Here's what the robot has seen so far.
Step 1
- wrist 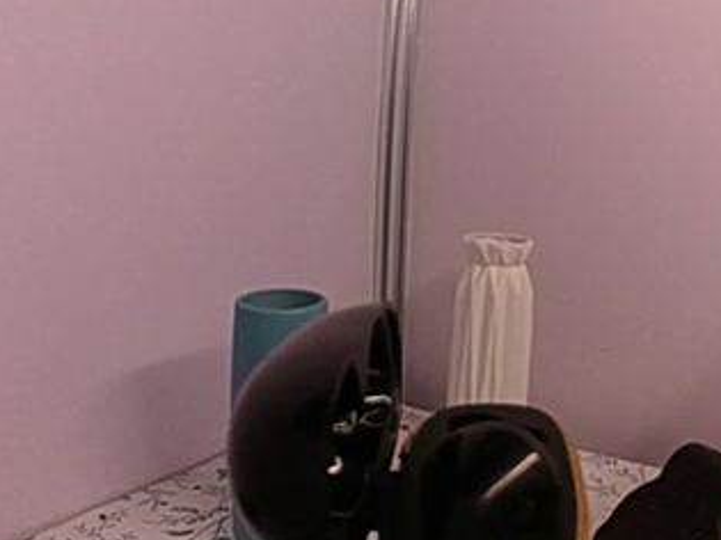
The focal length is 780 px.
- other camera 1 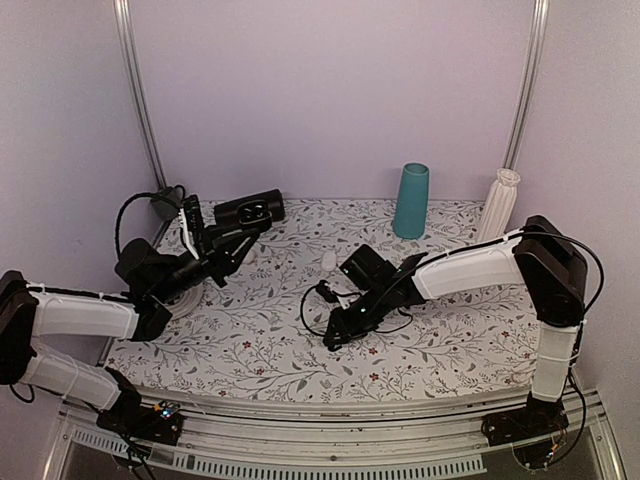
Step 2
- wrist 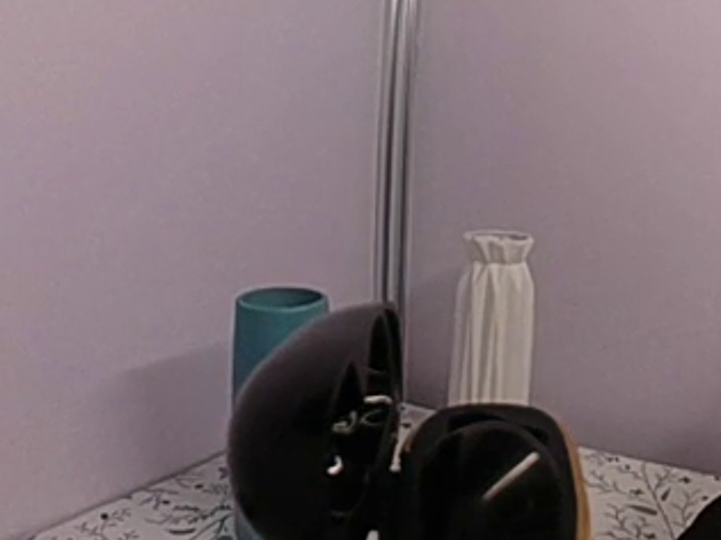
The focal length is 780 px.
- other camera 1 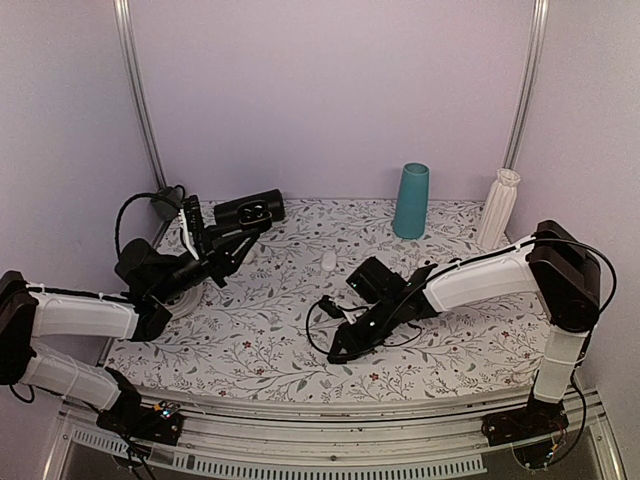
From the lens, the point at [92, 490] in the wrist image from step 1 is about 26.8 inches away.
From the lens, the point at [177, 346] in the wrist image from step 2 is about 29.3 inches away.
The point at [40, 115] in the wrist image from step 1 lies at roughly 23.2 inches from the camera.
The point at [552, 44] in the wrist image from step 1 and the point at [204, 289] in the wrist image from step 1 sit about 18.2 inches from each other.
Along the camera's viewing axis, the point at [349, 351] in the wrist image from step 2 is 3.5 inches out.
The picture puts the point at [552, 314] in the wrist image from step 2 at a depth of 34.8 inches.
